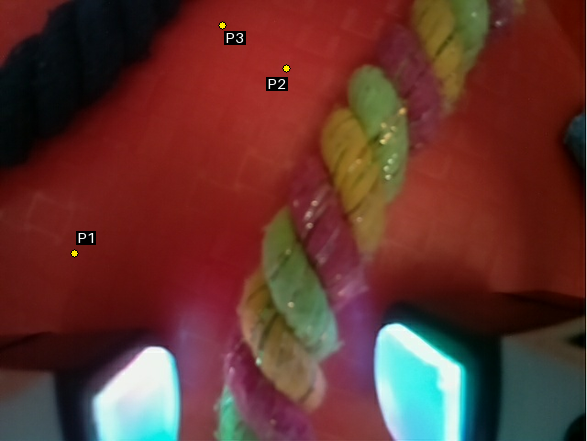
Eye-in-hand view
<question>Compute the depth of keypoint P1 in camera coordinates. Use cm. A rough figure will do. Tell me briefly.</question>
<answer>Seen from the camera, keypoint P1 lies at a depth of 6 centimeters.</answer>
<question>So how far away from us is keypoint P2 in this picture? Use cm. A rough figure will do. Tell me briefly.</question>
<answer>Keypoint P2 has a depth from the camera of 6 centimeters.</answer>
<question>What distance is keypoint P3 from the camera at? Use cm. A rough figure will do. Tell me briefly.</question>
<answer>The camera is separated from keypoint P3 by 6 centimeters.</answer>
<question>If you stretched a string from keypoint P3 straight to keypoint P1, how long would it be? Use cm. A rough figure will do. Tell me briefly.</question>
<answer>Keypoint P3 and keypoint P1 sit about 6 centimeters from each other.</answer>
